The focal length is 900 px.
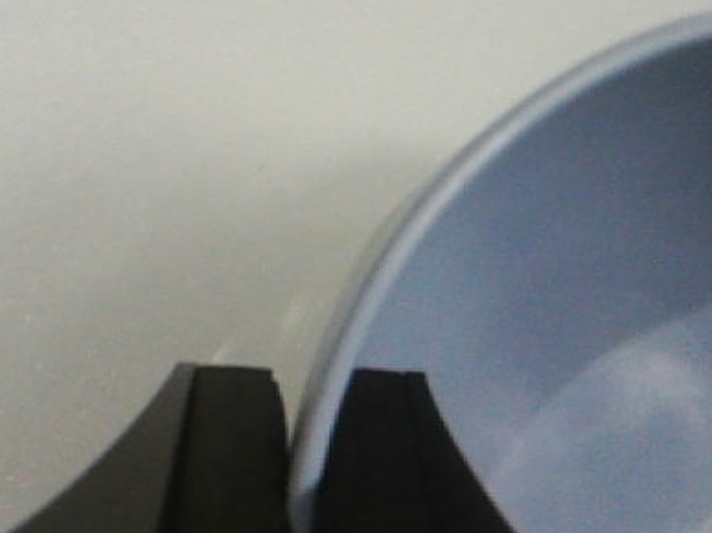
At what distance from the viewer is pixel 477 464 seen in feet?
0.53

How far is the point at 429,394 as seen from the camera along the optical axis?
110 millimetres

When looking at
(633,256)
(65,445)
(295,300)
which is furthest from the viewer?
(295,300)

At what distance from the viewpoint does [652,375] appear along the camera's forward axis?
0.17 m

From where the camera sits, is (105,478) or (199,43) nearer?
(105,478)

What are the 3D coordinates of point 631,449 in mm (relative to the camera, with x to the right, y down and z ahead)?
(50, 33, 169)

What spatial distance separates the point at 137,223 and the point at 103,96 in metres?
0.04

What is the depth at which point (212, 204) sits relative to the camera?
280mm

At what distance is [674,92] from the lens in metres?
0.14

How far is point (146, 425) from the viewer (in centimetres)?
9.8

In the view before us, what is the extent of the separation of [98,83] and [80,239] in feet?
0.17

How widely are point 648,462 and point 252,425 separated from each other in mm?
94

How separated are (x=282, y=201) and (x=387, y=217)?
34 millimetres

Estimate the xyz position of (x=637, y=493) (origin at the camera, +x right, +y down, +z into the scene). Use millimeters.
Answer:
(51, 41, 169)

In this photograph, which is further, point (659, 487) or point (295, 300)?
point (295, 300)

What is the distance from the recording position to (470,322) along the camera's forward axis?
152 millimetres

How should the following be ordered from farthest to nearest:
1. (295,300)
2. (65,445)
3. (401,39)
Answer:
(401,39) → (295,300) → (65,445)

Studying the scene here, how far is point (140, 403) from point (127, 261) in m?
0.04

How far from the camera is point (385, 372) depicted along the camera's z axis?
115mm

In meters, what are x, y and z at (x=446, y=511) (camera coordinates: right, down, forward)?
(0.009, 0.023, 0.088)

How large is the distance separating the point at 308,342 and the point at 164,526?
0.654ft

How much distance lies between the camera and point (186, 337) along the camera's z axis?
27.2 centimetres

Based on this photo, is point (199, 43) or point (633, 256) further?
point (199, 43)
